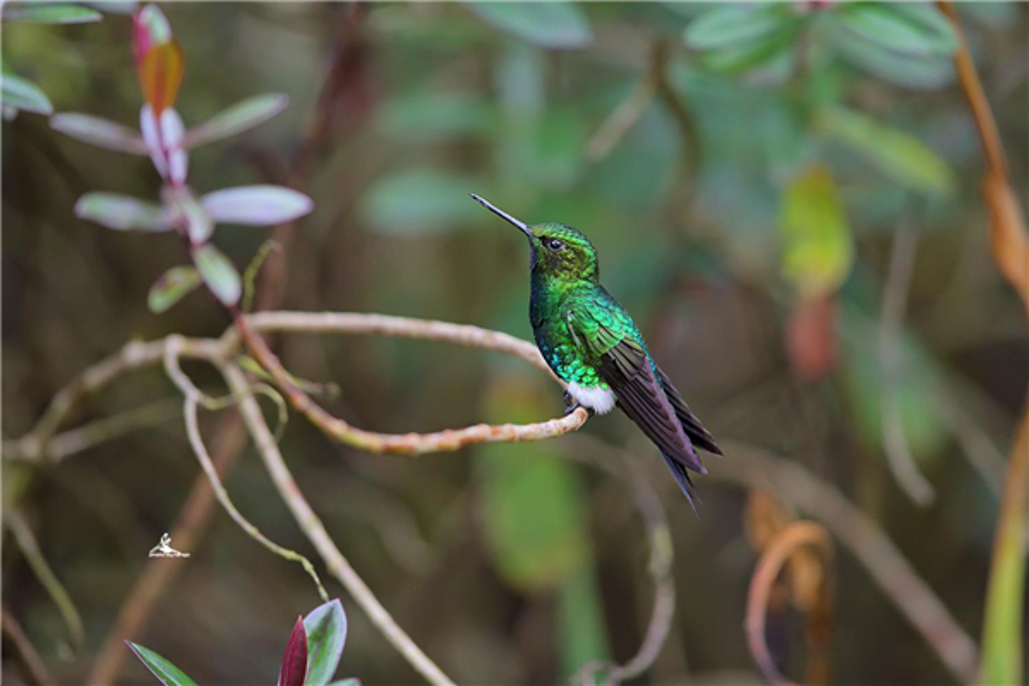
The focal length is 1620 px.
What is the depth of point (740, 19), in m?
0.507
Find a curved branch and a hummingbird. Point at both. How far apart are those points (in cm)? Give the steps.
Curved branch: at (395, 330), depth ≈ 40.7 cm
Hummingbird: at (602, 349), depth ≈ 37.4 cm
Difference in the image plane ≈ 5.1 cm
Depth difference = 40.7 - 37.4 = 3.3 cm
Straight-line distance = √(difference in the image plane² + depth difference²) = √(5.1² + 3.3²) = 6.1 cm
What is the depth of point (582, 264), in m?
0.383
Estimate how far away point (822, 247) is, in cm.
60.7
